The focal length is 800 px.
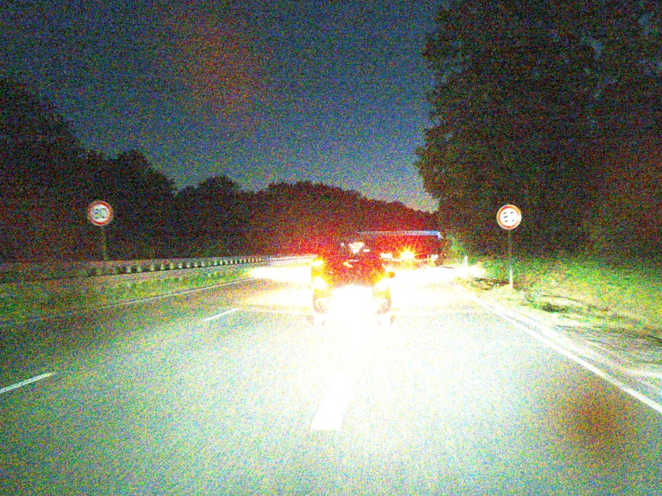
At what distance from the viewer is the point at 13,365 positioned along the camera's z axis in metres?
11.1

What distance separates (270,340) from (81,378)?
15.7 ft

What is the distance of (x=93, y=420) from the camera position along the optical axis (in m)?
7.54

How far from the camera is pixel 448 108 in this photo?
4677cm

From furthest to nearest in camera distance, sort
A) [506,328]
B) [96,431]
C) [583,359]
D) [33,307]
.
1. [33,307]
2. [506,328]
3. [583,359]
4. [96,431]

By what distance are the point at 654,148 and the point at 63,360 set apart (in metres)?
31.4

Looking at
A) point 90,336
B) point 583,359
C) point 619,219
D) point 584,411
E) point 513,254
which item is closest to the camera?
point 584,411

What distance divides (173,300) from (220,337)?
38.2 feet

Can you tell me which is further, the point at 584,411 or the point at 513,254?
the point at 513,254

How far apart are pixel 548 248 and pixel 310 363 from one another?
23.7 m

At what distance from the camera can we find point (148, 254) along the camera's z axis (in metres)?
34.0

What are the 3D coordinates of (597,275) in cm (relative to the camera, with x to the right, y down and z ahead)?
(863, 85, 2544)

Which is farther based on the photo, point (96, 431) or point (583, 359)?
point (583, 359)

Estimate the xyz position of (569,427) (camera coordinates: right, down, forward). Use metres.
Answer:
(2.15, 1.55, 7.08)

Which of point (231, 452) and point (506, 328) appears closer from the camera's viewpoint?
point (231, 452)

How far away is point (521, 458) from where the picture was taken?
19.8 feet

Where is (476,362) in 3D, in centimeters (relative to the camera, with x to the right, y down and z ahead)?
(209, 156, 1134)

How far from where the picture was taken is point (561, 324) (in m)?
16.7

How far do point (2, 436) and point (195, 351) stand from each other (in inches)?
229

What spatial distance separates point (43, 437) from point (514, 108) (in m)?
33.3

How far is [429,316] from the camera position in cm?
1987

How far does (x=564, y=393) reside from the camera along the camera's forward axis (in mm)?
8838

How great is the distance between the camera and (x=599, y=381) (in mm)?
9599
